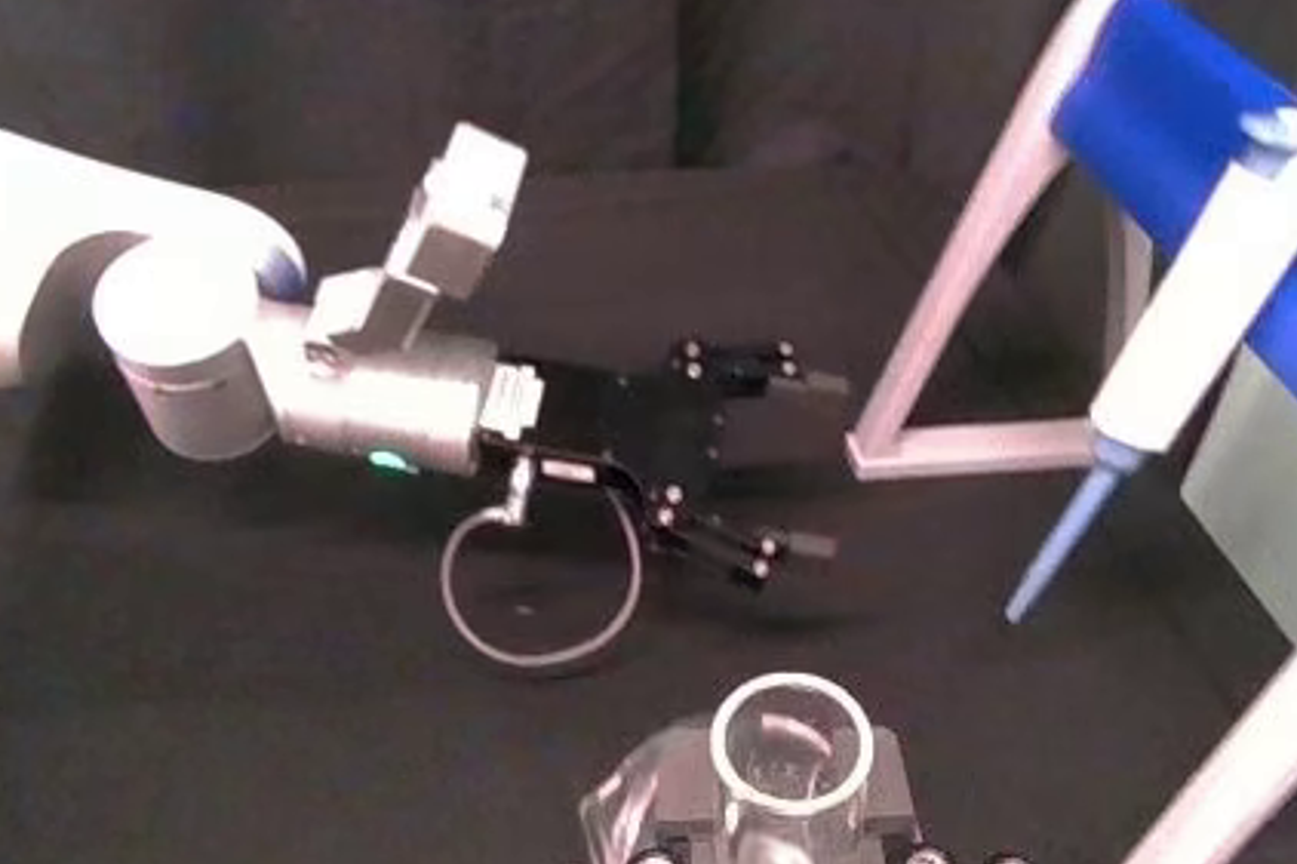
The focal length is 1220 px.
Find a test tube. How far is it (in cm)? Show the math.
Position in the image: (788, 733)
Endpoints: (717, 844), (859, 844)
Span in pixels = 859 − 717 = 142 px
Actual span ≈ 1.7 cm
Distance = focal length × actual span / span in pixels = 1220 × 1.7 / 142 = 14.6 cm
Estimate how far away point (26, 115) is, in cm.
83.5
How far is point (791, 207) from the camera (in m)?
0.882
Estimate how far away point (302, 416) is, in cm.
47.8
